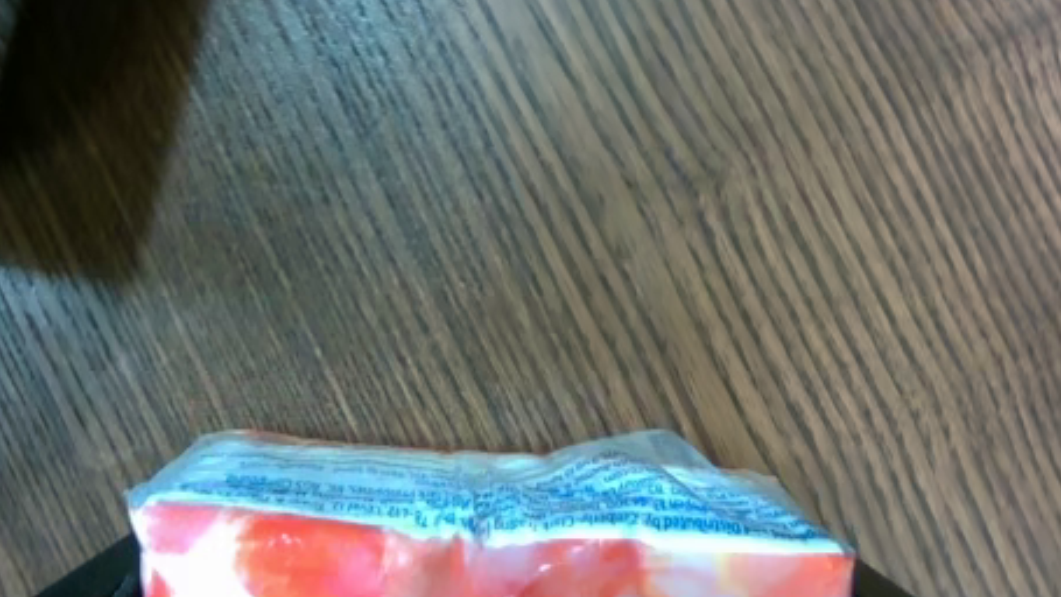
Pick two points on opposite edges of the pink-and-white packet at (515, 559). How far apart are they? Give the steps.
Physical span: about 6.6 cm
Edge pixels: (141, 559), (852, 559)
Apparent span = 852 - 141 = 711 px
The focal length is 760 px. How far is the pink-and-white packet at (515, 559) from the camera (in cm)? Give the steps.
Depth = focal length * physical span / apparent span = 760 * 6.6 / 711 = 7.1 cm
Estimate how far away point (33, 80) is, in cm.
10.0
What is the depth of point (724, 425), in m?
0.100
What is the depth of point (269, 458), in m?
0.086
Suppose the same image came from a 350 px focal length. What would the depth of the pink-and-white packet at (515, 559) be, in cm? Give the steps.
Depth = focal length * physical span / apparent span = 350 * 6.6 / 711 = 3.2 cm
